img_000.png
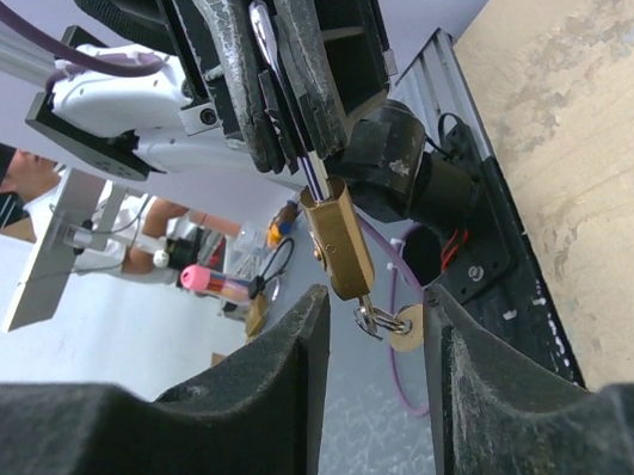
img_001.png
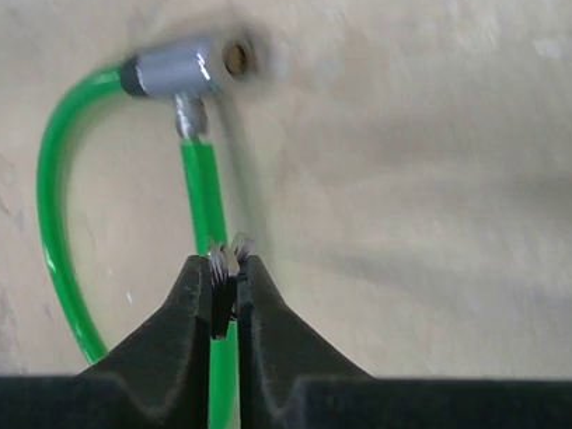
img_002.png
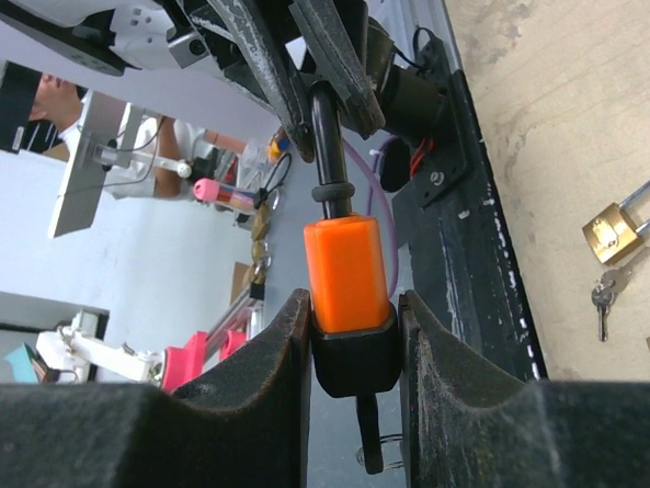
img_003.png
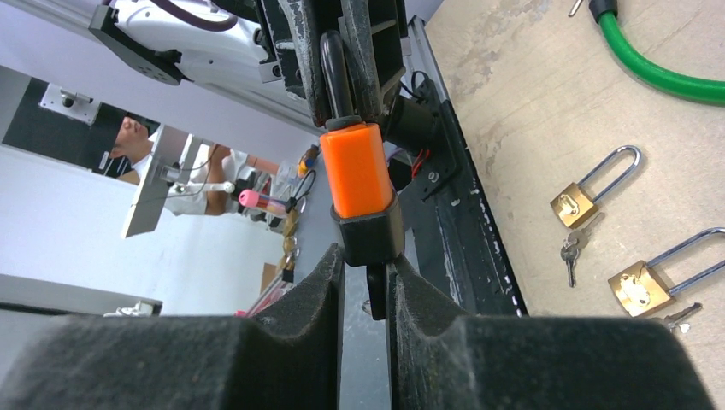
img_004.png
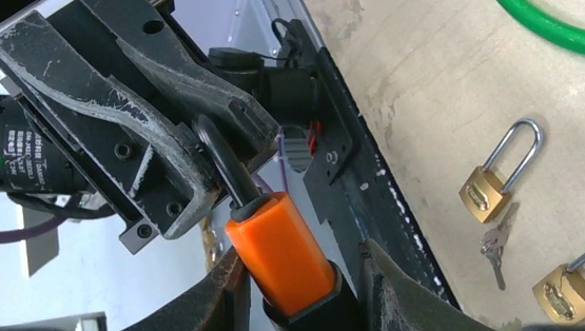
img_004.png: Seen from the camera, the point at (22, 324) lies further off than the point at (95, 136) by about 222.7 centimeters.
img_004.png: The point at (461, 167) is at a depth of 32.9 centimeters.
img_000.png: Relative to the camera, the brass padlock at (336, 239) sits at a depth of 12.7 centimeters.
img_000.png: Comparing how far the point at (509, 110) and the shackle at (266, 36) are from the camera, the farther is the point at (509, 110).
